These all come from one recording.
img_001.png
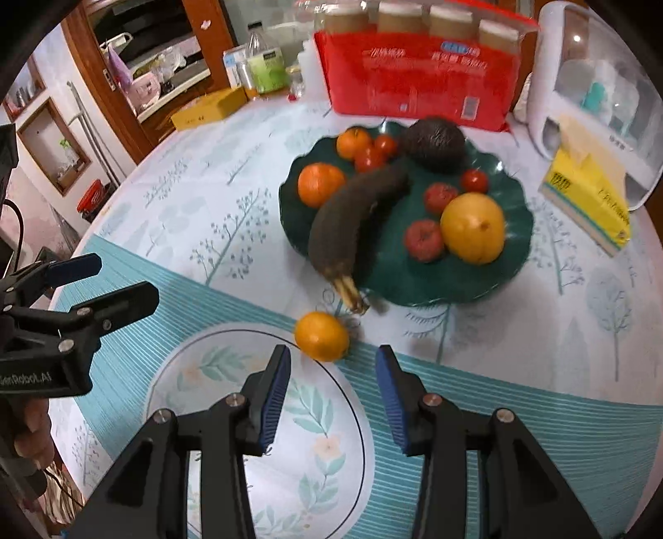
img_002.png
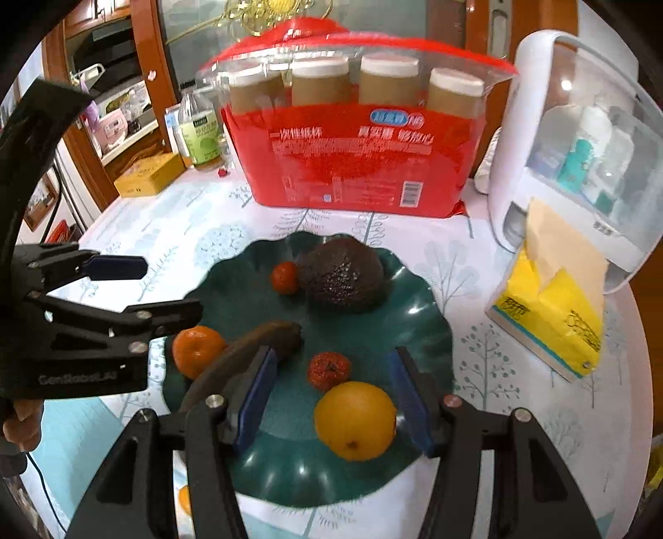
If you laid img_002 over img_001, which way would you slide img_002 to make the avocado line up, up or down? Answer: Up
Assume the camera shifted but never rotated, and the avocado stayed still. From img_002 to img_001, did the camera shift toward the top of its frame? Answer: No
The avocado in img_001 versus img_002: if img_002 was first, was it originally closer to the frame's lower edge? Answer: Yes
